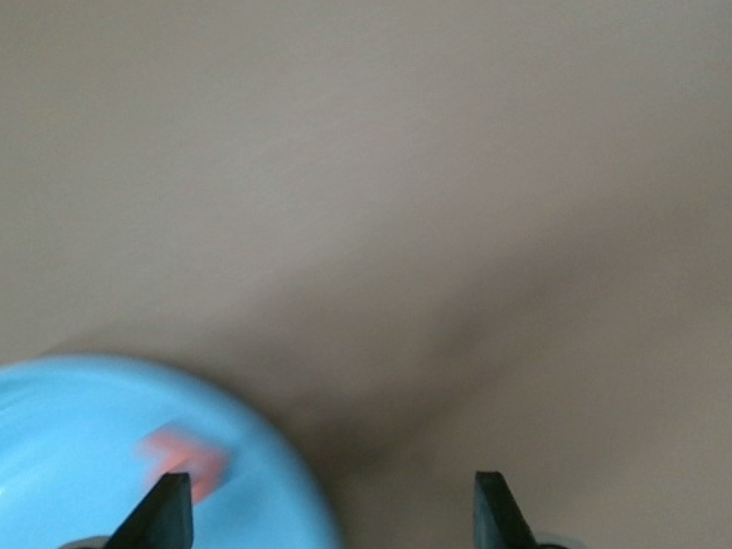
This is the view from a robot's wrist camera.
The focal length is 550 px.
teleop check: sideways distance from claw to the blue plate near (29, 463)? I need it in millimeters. Should be 128 mm to the left.
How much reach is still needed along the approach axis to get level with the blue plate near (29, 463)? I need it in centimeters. Around 5.6 cm to go.
